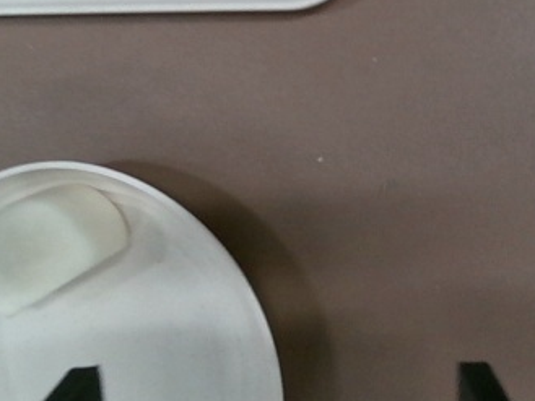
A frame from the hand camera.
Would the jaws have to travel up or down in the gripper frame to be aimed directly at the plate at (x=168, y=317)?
Down
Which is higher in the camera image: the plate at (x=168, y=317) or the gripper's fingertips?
The plate at (x=168, y=317)
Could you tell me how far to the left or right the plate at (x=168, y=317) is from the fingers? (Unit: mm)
Left 55 mm
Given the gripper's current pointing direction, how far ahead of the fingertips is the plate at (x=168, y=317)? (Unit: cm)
10.7 cm
